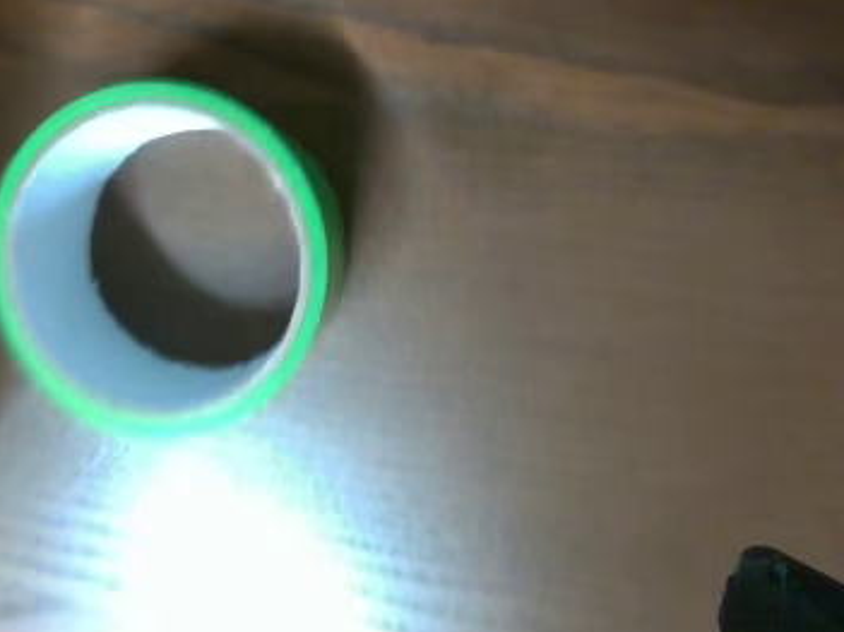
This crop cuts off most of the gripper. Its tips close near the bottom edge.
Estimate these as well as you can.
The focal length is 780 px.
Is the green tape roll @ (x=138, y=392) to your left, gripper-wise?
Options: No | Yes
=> Yes
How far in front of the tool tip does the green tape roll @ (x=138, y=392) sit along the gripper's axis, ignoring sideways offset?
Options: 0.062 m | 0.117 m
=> 0.117 m
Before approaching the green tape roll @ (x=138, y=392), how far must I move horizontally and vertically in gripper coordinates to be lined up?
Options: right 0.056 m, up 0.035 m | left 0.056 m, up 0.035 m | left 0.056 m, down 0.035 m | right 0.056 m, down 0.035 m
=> left 0.056 m, down 0.035 m
